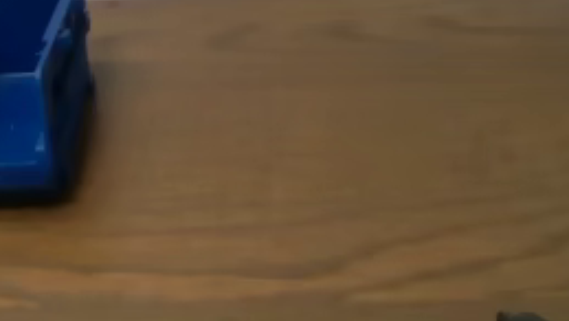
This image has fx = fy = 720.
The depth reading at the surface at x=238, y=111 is 45.6 cm.
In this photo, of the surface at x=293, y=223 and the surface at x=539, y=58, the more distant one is the surface at x=539, y=58.
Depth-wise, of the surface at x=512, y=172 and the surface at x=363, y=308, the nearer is the surface at x=363, y=308.
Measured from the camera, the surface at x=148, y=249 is 35.4 cm away.
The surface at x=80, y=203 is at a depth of 37.9 cm.
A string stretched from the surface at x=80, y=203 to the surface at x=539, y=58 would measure 32.6 cm.
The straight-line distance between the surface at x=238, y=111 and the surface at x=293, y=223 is 10.8 cm.
